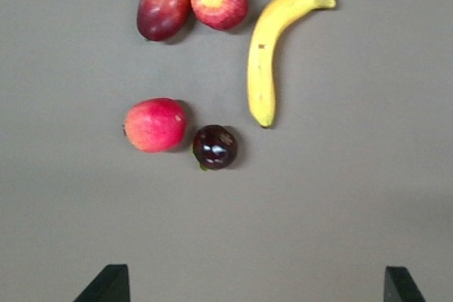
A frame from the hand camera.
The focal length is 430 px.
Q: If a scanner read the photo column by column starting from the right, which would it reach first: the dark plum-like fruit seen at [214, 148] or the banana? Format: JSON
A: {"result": "the banana"}
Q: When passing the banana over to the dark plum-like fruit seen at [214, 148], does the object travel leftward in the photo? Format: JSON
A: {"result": "yes"}
